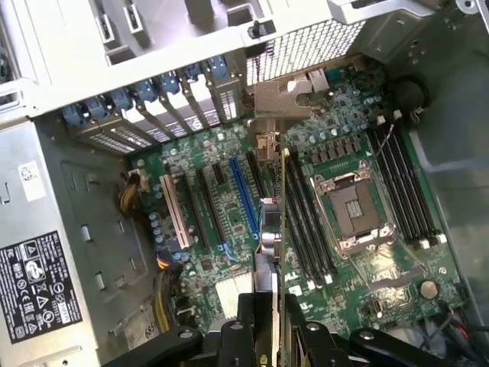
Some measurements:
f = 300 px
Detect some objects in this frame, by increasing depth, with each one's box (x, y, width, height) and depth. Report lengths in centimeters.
blue plastic clip: [61, 104, 26, 22], 23.4 cm
blue plastic clip: [110, 88, 24, 22], 23.5 cm
blue plastic clip: [134, 80, 23, 22], 23.5 cm
blue plastic clip: [84, 96, 26, 23], 23.5 cm
blue plastic clip: [158, 71, 22, 24], 23.6 cm
blue plastic clip: [209, 56, 19, 24], 23.8 cm
blue plastic clip: [184, 63, 18, 18], 24.0 cm
black RAM slot: [394, 131, 45, 104], 34.1 cm
green motherboard: [131, 65, 333, 271], 34.1 cm
black RAM slot: [290, 148, 47, 126], 34.2 cm
black RAM slot: [286, 164, 41, 120], 34.3 cm
blue PCIe slot: [229, 158, 31, 81], 34.4 cm
black RAM slot: [196, 169, 29, 75], 34.6 cm
black RAM slot: [368, 131, 45, 108], 34.7 cm
black RAM slot: [181, 174, 28, 75], 34.7 cm
black RAM slot: [245, 152, 21, 46], 34.8 cm
black RAM slot: [389, 134, 40, 104], 34.9 cm
black RAM slot: [377, 131, 44, 109], 35.1 cm

